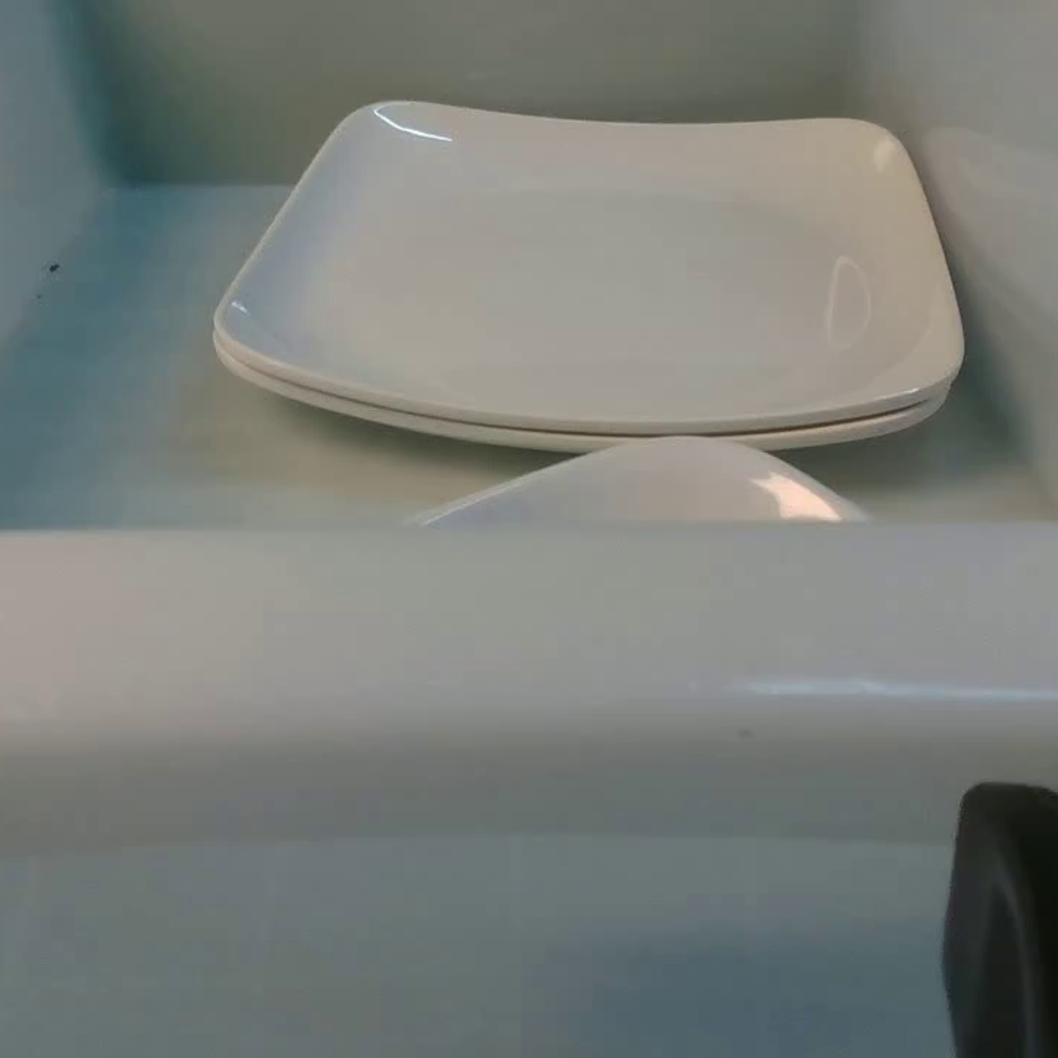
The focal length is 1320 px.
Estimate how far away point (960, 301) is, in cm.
46.5
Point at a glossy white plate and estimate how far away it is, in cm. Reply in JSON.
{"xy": [535, 274], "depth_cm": 46.1}
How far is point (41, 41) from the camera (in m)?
0.51
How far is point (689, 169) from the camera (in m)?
0.52
